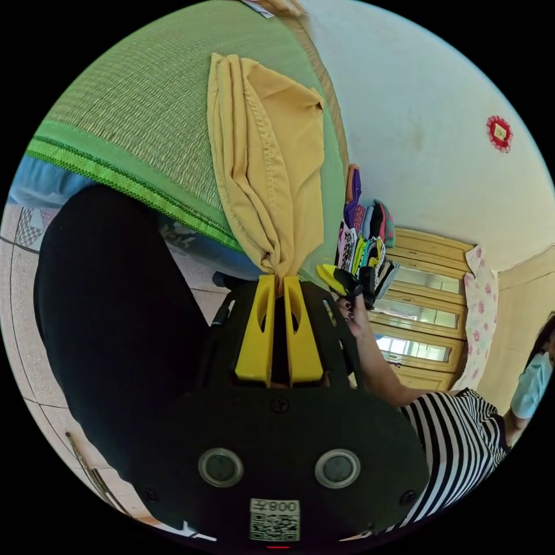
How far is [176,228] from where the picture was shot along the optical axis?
202mm

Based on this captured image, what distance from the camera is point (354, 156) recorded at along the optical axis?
49.32 inches

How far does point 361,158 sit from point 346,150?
0.20 m

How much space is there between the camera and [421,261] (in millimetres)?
1863

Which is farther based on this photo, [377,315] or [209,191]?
[377,315]

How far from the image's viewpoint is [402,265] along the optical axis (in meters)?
2.00

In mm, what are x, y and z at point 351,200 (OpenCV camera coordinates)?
(689, -790, 1349)

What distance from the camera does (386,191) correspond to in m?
1.53

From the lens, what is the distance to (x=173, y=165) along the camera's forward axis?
5.49 inches

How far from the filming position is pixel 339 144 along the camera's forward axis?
35.23 inches

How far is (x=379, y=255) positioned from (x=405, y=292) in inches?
54.91

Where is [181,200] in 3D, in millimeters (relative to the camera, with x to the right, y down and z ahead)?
(-124, -105, 170)

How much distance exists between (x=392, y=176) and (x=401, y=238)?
1117mm

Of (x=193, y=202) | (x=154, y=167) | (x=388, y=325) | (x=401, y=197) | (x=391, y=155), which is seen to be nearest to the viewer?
(x=154, y=167)

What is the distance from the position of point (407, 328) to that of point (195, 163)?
2.85m

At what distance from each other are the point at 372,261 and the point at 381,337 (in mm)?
1791

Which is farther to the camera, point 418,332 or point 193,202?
point 418,332

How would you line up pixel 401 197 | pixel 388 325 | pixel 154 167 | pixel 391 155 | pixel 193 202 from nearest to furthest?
pixel 154 167, pixel 193 202, pixel 391 155, pixel 401 197, pixel 388 325

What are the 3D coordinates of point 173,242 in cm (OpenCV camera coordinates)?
(-18.4, -7.0, 24.2)

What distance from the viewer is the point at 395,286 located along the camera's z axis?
2.08 m

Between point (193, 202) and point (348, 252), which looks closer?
point (193, 202)

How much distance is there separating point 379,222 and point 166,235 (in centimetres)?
220.5

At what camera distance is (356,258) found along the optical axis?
1224 mm
